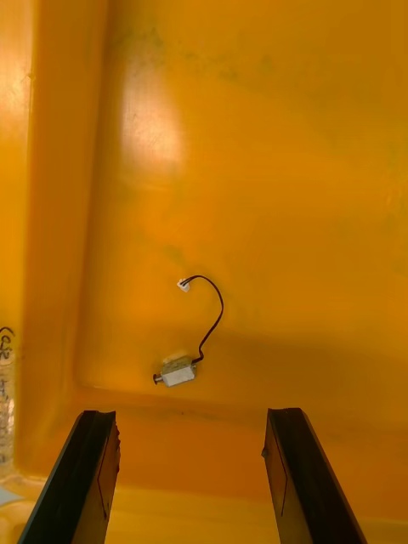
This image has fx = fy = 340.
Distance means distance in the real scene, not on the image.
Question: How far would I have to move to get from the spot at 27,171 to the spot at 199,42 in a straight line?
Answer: about 4.4 inches

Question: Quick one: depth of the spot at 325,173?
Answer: about 7.4 inches

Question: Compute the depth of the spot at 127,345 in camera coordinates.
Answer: about 8.3 inches

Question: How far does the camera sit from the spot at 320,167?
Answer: about 7.3 inches

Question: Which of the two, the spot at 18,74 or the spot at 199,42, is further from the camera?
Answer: the spot at 199,42

